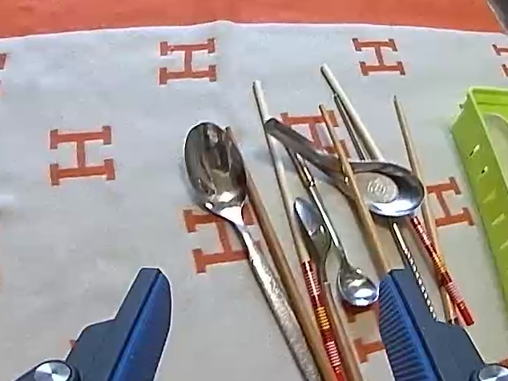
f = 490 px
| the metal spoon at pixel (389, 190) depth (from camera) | 35.2 cm |
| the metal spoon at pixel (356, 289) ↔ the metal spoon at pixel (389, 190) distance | 8.1 cm |
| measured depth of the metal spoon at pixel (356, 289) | 31.0 cm |
